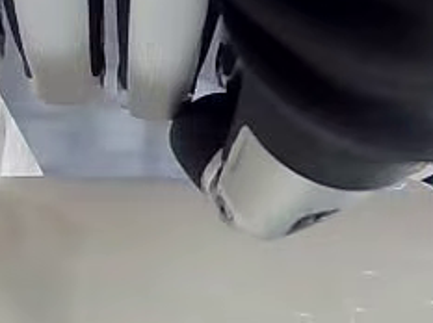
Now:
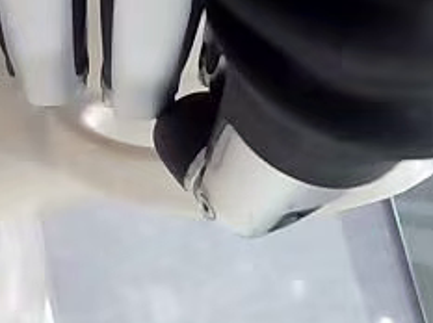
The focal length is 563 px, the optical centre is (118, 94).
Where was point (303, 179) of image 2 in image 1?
on the gripper
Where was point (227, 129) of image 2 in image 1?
on the gripper
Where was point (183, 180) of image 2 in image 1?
on the gripper
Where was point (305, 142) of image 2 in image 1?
on the gripper
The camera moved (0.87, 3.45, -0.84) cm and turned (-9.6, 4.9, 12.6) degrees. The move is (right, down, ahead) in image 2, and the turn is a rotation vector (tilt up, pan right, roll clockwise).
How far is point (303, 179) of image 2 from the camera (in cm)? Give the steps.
In image 1: it moves with the camera, so can't triangulate
Estimated depth ≈ 9.4 cm
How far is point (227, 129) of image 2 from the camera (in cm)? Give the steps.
In image 1: it moves with the camera, so can't triangulate
Estimated depth ≈ 9.9 cm
